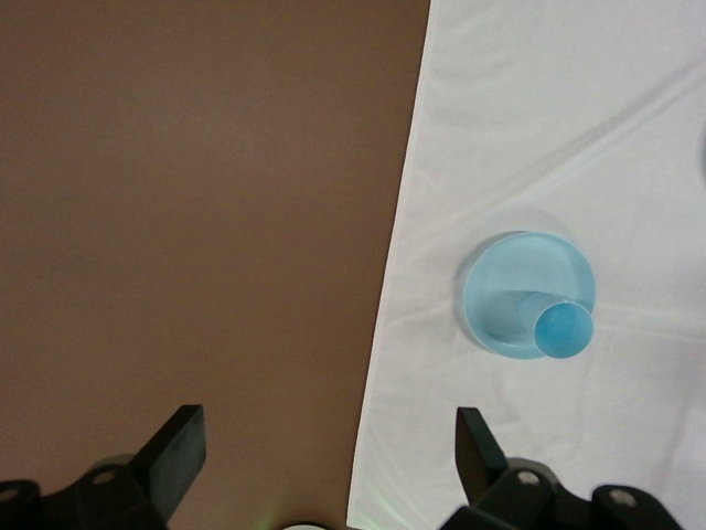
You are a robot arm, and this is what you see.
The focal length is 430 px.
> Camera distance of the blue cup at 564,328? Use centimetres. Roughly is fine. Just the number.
55
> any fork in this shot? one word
No
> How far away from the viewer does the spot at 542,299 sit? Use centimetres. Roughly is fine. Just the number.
60
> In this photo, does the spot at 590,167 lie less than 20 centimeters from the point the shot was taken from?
no
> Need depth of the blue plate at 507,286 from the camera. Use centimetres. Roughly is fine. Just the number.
61
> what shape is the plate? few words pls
round, circular
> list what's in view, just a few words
blue plate, blue cup, white cloth, brown surface, black grippers
